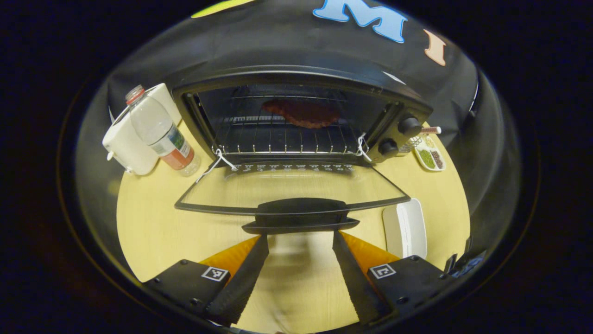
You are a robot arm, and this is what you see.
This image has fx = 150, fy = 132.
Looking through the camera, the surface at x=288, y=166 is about 0.252 meters away.
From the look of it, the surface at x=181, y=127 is 0.298 meters from the camera.
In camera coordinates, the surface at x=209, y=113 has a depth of 0.156 meters.
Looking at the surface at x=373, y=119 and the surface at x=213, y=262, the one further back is the surface at x=373, y=119.
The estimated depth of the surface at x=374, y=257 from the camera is 0.081 meters.
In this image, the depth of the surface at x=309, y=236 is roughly 0.203 meters.
